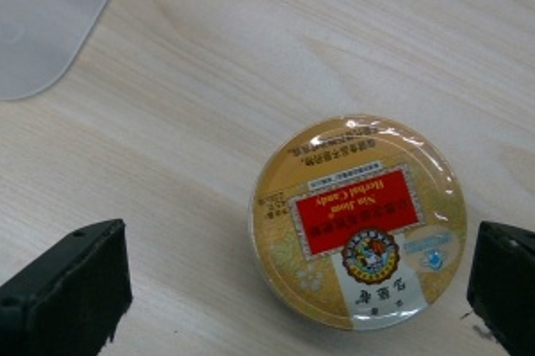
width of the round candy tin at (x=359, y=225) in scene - 6.8 cm.
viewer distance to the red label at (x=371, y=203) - 12.4 cm.
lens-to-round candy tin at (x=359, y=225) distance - 12.4 cm.
